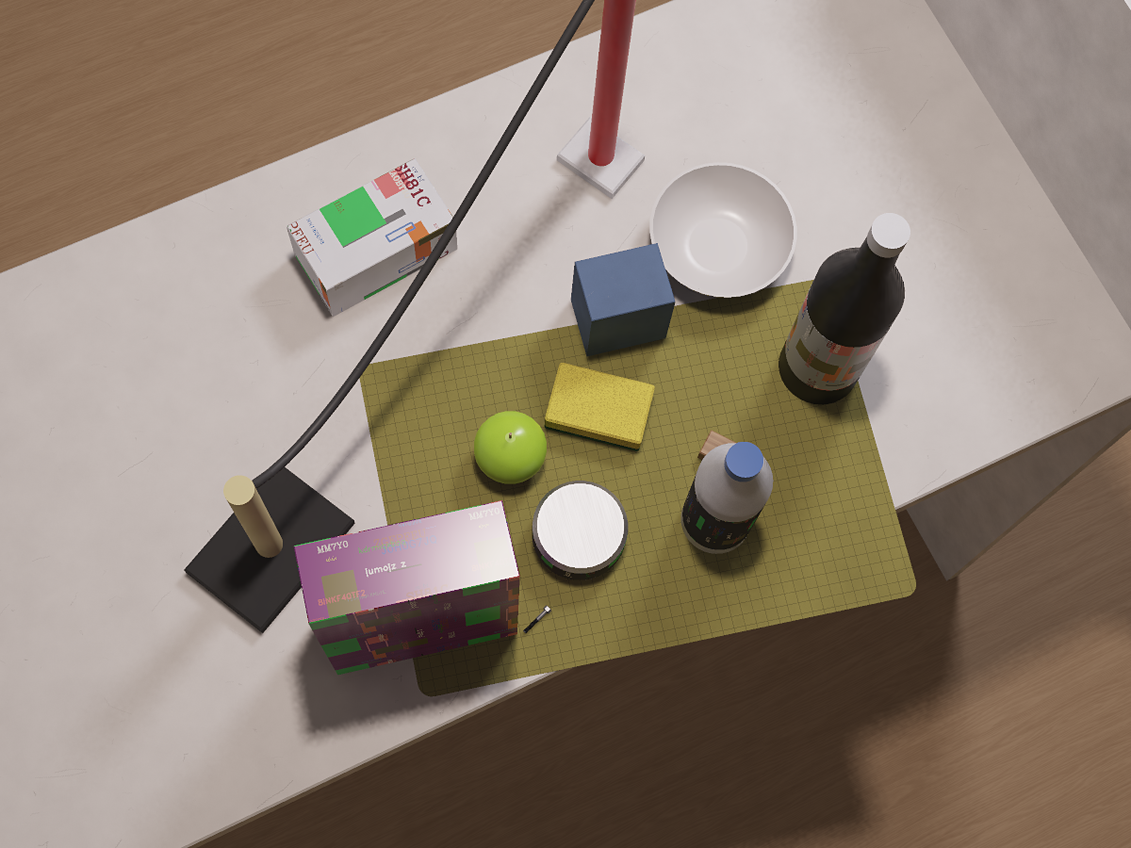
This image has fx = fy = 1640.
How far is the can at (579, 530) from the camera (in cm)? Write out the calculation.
Actual size ≈ 8.9 cm
Edges: (579, 481), (579, 579)
Size in the image = 579 - 481 = 98 px
Depth = focal length * actual size / size in the image = 1640 * 8.9 / 98 = 148.9 cm
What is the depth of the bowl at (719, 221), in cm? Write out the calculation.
Actual size ≈ 13.4 cm
Edges: (691, 168), (756, 290)
Size in the image = sqrt((756 - 691)^2 + (290 - 168)^2) = 138 px
Depth = focal length * actual size / size in the image = 1640 * 13.4 / 138 = 159.2 cm
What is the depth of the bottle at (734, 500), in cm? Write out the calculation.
Actual size ≈ 6.1 cm
Edges: (694, 480), (759, 513)
Size in the image = sqrt((759 - 694)^2 + (513 - 480)^2) = 73 px
Depth = focal length * actual size / size in the image = 1640 * 6.1 / 73 = 137.0 cm
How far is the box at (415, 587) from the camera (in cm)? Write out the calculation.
Actual size ≈ 16.0 cm
Edges: (307, 612), (516, 565)
Size in the image = sqrt((516 - 307)^2 + (612 - 565)^2) = 214 px
Depth = focal length * actual size / size in the image = 1640 * 16.0 / 214 = 122.6 cm
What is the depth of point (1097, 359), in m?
1.552
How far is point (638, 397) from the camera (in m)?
1.494
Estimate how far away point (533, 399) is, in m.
1.517
